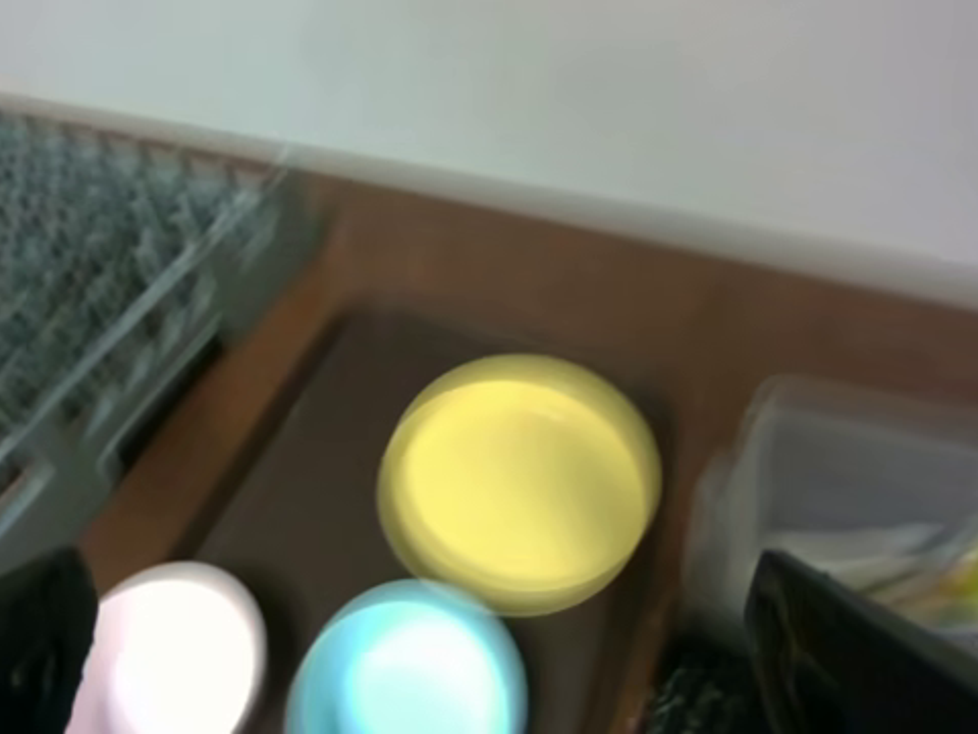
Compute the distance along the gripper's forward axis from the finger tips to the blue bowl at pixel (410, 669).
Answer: 21.8 cm.
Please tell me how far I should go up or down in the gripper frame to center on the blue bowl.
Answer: 26.7 cm down.
